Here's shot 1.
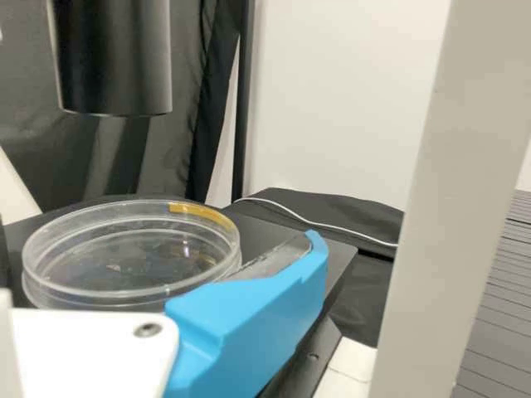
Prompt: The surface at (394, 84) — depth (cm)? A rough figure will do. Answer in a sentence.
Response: Looking through the camera, the surface at (394, 84) is about 86 cm away.

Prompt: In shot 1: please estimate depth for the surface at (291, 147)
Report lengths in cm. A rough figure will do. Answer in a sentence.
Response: From where the picture was taken, the surface at (291, 147) is about 106 cm away.

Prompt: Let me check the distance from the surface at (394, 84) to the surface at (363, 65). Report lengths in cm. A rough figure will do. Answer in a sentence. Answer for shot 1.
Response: distance from the surface at (394, 84) to the surface at (363, 65) is roughly 9 cm

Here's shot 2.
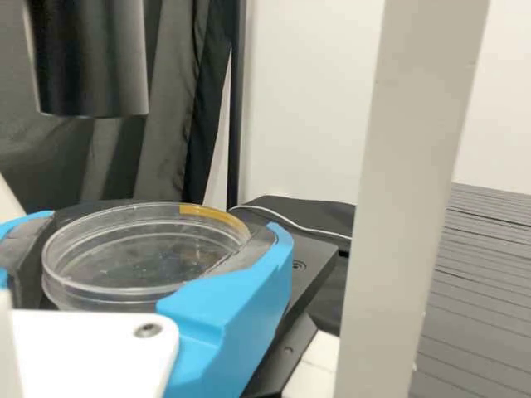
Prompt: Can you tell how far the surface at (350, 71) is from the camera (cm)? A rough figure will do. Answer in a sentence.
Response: By my estimate, the surface at (350, 71) is 90 cm from the camera.

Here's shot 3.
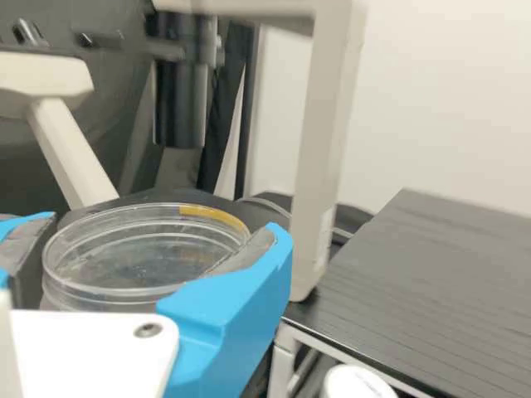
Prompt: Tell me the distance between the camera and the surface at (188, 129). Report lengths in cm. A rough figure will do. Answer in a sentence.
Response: The estimated depth of the surface at (188, 129) from the camera is 32 cm.

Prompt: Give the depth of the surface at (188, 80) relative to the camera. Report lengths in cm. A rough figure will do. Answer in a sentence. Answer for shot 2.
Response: Along the camera's viewing axis, the surface at (188, 80) is 116 cm out.

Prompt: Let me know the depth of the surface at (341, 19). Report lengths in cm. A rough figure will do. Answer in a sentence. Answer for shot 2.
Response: The camera's distance to the surface at (341, 19) comes out to 87 cm.

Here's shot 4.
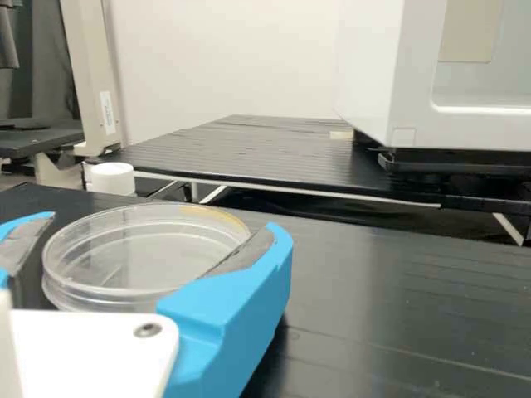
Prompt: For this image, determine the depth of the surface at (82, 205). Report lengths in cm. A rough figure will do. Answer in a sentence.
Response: The camera sees the surface at (82, 205) at a depth of 29 cm.

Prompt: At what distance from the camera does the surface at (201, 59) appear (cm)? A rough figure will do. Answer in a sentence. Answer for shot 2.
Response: From where the picture was taken, the surface at (201, 59) is about 112 cm away.

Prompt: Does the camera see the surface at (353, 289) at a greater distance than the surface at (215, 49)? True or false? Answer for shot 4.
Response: False.

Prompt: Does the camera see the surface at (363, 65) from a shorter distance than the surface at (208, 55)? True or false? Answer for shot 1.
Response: True.

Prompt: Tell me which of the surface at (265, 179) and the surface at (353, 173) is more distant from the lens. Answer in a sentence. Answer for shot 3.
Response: Of the surface at (265, 179) and the surface at (353, 173), the more distant from the viewpoint is the surface at (265, 179).

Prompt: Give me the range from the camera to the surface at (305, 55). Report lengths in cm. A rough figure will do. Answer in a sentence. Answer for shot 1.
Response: The surface at (305, 55) lies at roughly 95 cm from the camera.

